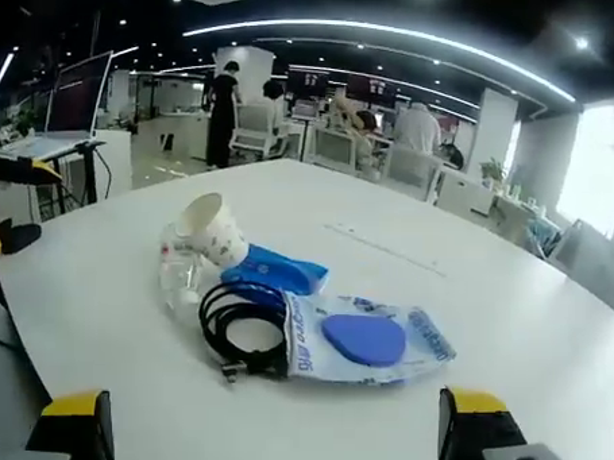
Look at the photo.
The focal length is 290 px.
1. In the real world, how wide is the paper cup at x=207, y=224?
0.061m
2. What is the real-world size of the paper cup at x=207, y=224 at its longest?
0.097m
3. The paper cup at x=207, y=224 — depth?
0.328m
